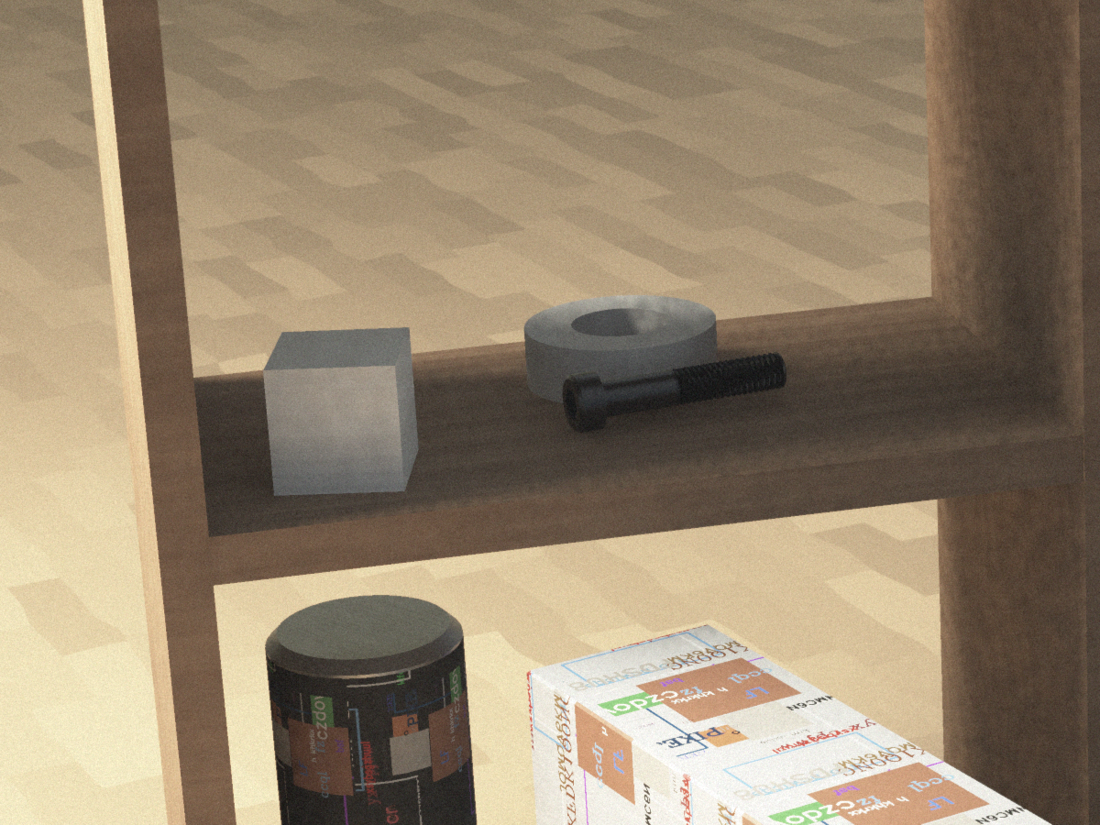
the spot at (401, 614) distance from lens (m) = 1.144
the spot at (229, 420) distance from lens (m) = 1.103
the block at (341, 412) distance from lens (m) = 1.019
